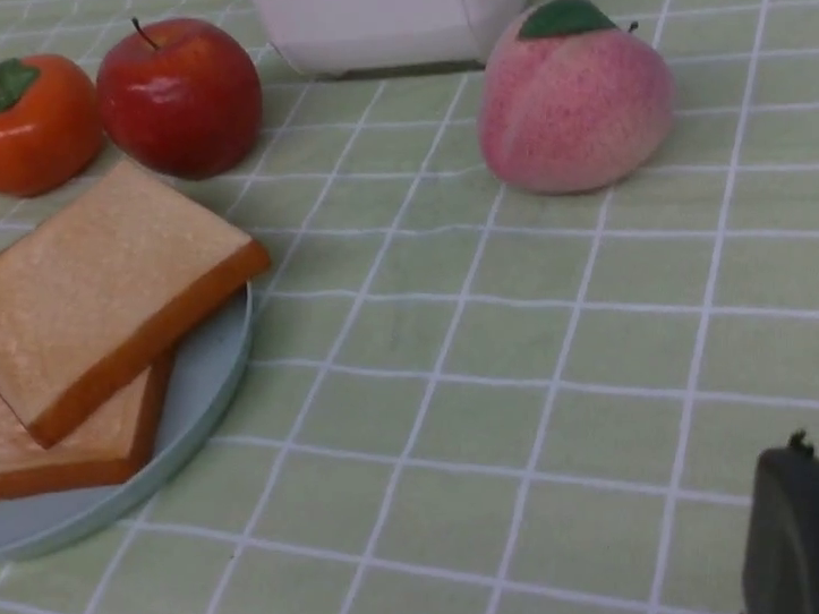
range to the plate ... 40.4 centimetres
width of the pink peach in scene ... 7.5 centimetres
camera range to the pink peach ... 39.5 centimetres
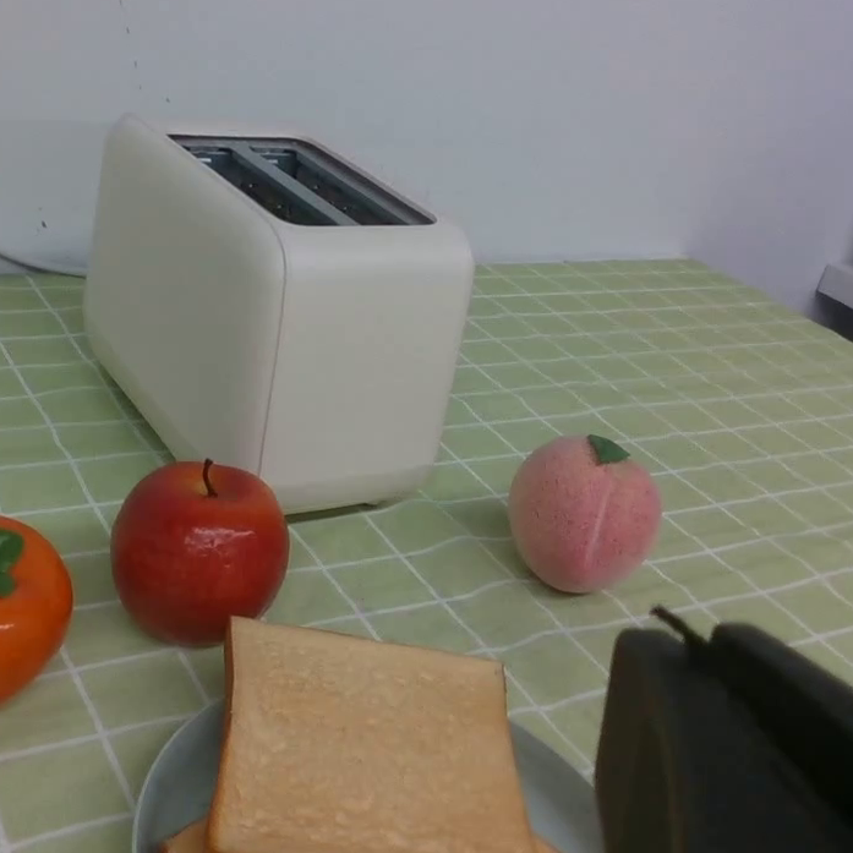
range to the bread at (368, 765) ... 39.3 centimetres
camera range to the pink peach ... 54.1 centimetres
